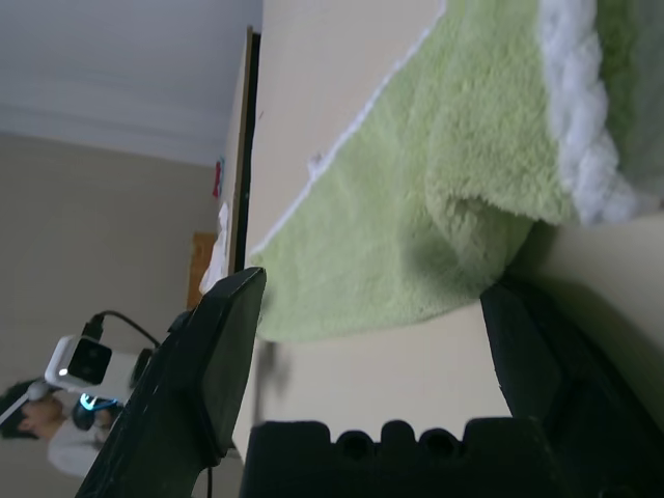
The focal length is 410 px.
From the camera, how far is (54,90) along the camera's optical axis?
77.83 inches

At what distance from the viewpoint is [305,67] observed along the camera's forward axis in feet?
1.432

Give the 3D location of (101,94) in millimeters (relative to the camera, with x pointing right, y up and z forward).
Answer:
(-1128, 782, 2011)

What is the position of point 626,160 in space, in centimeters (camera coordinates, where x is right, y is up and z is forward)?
(6.2, 1.9, 8.2)

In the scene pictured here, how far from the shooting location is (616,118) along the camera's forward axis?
82 mm

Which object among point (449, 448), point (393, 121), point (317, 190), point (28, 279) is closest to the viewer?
point (449, 448)

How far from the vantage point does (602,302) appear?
0.303 ft

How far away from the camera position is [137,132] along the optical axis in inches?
89.21

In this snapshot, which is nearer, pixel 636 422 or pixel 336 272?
pixel 636 422

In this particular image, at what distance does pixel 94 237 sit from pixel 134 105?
0.739 metres

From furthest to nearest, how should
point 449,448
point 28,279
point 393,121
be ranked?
point 28,279, point 393,121, point 449,448

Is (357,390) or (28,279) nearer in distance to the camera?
(357,390)

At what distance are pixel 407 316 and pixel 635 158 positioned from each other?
0.330 feet

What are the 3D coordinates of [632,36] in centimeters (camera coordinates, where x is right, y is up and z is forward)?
(6.3, 4.4, 8.2)

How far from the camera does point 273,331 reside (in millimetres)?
390

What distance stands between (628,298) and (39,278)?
250.3 centimetres

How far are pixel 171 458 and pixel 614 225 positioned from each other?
10.5 cm

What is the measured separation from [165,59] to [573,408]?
211.2cm

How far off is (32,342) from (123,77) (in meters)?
1.371

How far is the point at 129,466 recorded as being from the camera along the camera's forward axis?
6.1cm

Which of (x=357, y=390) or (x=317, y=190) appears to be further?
(x=317, y=190)

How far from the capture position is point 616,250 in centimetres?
8.9

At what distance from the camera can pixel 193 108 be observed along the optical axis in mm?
2113
